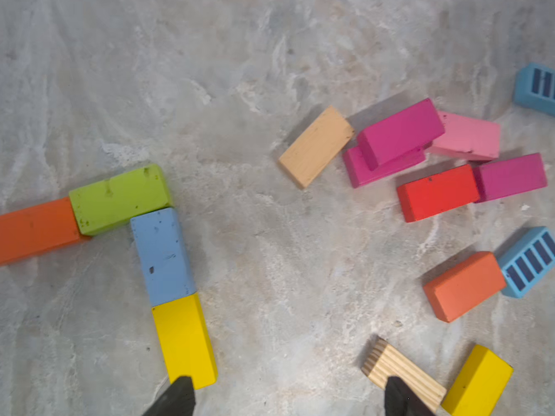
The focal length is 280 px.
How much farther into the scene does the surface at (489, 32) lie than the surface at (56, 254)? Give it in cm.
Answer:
About 5.2cm
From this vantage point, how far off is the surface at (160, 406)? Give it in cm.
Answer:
About 7.6cm
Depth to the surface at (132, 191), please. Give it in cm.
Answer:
About 20.4cm
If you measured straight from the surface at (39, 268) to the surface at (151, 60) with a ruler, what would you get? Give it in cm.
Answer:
About 16.7cm
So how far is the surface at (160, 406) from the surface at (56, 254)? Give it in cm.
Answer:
About 18.6cm
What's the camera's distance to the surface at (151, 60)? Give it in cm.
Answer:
About 23.2cm
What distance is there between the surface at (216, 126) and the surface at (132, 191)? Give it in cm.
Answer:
About 7.8cm
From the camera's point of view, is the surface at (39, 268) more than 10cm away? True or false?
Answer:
True
